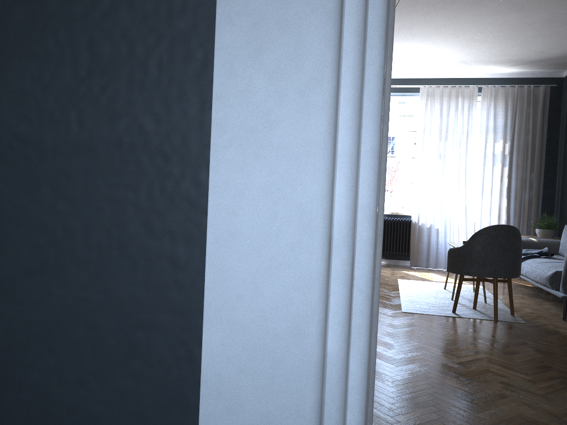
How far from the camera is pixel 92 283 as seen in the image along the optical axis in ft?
1.20

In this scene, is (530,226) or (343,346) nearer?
(343,346)

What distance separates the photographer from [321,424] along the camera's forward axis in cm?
31

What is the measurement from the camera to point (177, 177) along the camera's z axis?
0.35 m

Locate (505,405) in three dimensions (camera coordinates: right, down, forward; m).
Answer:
(1.04, 0.87, 2.30)

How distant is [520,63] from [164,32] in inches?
299

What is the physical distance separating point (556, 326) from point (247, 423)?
4.38 m

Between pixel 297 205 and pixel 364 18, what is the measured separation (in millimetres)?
125

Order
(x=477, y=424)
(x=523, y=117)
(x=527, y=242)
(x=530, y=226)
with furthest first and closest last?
(x=523, y=117)
(x=530, y=226)
(x=527, y=242)
(x=477, y=424)

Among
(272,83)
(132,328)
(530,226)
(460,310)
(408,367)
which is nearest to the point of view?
(272,83)

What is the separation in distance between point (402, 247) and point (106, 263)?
24.8 feet

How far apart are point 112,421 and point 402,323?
12.2 ft

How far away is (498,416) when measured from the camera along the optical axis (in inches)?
85.7

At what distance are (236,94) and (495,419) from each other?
228cm

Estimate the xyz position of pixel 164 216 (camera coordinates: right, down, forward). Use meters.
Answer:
(-0.08, 0.00, 0.35)

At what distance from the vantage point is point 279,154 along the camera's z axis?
0.30 meters

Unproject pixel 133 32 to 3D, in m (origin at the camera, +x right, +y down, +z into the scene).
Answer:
(-0.11, -0.14, 0.35)

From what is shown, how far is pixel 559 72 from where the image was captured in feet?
23.6

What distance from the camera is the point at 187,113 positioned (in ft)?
1.13

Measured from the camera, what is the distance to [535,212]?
282 inches

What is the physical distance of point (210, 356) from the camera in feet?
1.03

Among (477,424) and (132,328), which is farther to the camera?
(477,424)
